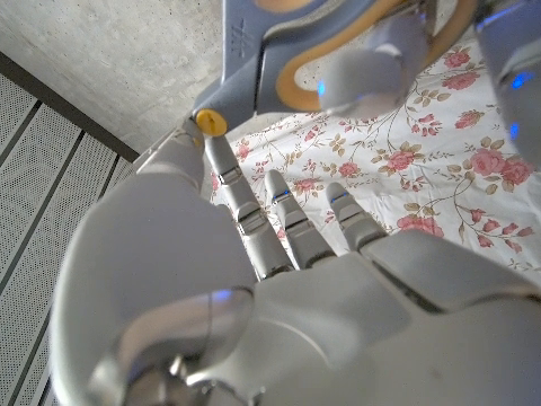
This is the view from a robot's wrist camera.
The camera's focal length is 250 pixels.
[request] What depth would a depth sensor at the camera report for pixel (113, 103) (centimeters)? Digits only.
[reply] 115.8
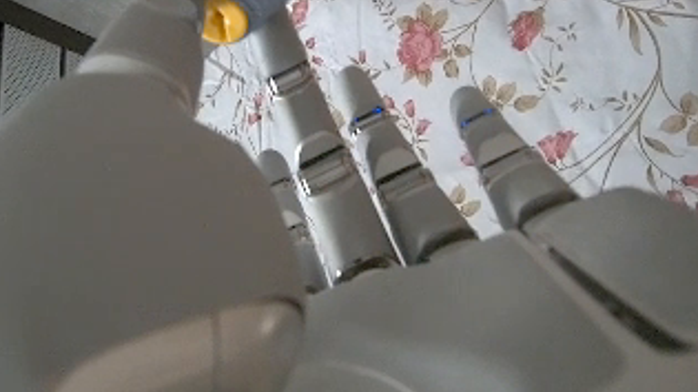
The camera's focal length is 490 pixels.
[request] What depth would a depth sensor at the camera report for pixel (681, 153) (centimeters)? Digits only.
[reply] 49.3
